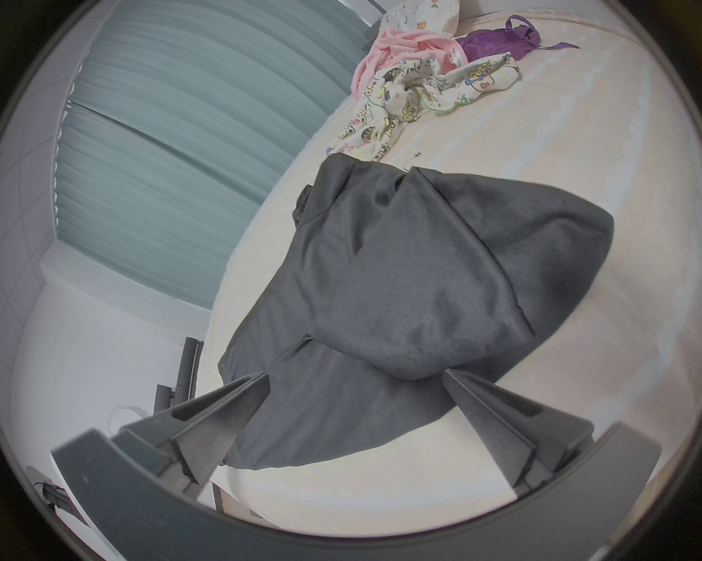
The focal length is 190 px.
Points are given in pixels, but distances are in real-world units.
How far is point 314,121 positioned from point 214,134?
29.45 inches

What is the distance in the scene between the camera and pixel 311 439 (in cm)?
13.9

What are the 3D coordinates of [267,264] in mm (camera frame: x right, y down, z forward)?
(-204, -41, 442)

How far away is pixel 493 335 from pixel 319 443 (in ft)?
0.522

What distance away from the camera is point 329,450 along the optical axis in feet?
0.405

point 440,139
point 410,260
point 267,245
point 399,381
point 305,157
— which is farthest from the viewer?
point 305,157

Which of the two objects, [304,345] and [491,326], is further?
[304,345]

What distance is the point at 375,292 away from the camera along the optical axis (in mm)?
147

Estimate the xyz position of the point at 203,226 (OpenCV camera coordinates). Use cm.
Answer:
(-136.5, -50.3, 144.1)

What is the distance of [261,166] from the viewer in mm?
1250

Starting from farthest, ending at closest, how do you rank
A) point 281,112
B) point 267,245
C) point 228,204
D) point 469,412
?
point 228,204 > point 281,112 > point 267,245 > point 469,412

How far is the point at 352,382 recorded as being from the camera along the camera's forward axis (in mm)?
134

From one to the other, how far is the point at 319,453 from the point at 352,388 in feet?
0.240

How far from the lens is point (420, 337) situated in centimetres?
11.1

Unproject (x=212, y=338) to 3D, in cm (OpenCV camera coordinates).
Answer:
(-66.2, 27.6, 75.9)

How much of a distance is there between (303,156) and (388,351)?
98.0cm

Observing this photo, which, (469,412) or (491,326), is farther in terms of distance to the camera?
(491,326)

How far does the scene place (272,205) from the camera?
2.586 feet

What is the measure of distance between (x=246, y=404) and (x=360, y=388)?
0.273 ft

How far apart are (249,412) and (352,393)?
0.082 m

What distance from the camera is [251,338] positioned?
1.099ft

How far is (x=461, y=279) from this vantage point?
0.343ft

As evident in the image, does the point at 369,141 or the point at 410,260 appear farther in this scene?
the point at 369,141
